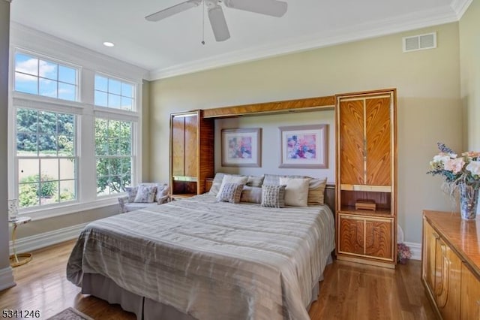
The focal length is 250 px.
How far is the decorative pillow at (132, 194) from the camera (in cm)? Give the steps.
Opposite edges: (131, 186), (131, 202)
Physical size ≈ 30.4 cm
Apparent size = 202 - 186 = 16 px
Distance = focal length × physical size / apparent size = 250 × 30.4 / 16 = 475.0 cm
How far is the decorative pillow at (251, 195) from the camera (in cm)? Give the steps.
Opposite edges: (241, 194), (261, 196)
Physical size ≈ 29.6 cm
Apparent size = √((261 - 241)² + (196 - 194)²) = 20 px
Distance = focal length × physical size / apparent size = 250 × 29.6 / 20 = 370.0 cm
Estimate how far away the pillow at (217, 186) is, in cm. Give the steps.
Opposite edges: (220, 172), (212, 195)
Physical size ≈ 40.9 cm
Apparent size = √((220 - 212)² + (195 - 172)²) = 24 px
Distance = focal length × physical size / apparent size = 250 × 40.9 / 24 = 426.0 cm
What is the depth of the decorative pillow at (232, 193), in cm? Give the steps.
Opposite edges: (217, 196), (241, 196)
Physical size ≈ 34.7 cm
Apparent size = 241 - 217 = 24 px
Distance = focal length × physical size / apparent size = 250 × 34.7 / 24 = 361.5 cm
